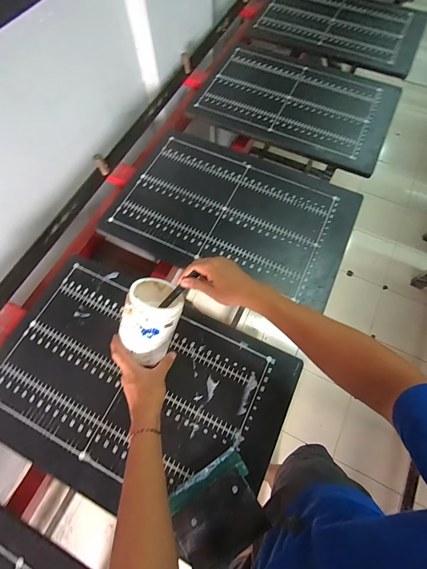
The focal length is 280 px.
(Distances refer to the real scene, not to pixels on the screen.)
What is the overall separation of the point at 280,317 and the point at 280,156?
619mm

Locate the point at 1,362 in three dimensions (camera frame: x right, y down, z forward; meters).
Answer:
(-0.459, 0.169, 0.601)

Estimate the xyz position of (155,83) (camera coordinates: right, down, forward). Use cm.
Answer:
(-19.3, -67.0, 92.7)

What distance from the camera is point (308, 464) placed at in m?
0.656

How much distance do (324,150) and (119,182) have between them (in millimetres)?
620

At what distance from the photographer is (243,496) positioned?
491 millimetres

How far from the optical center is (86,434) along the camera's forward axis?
0.543 metres

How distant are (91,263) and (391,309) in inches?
63.39

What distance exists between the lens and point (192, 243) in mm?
700

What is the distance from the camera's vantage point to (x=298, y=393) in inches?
57.97

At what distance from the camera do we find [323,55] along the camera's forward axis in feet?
3.477

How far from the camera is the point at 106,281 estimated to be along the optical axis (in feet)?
2.168

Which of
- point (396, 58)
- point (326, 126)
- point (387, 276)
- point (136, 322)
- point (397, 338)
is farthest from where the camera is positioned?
point (387, 276)

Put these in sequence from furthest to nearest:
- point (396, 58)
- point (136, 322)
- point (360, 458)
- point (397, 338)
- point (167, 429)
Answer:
point (397, 338) > point (360, 458) > point (396, 58) > point (167, 429) > point (136, 322)

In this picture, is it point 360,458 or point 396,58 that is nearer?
point 396,58

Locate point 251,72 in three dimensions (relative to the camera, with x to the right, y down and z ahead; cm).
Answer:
(13.5, -74.7, 97.6)

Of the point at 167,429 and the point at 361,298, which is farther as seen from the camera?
the point at 361,298

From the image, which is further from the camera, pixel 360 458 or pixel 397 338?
pixel 397 338

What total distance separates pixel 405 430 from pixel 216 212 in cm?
59.5

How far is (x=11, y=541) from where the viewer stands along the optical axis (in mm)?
490

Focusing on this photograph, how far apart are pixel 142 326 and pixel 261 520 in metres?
0.386

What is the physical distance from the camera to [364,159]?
80.6cm

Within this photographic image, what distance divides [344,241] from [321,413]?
1.087 metres
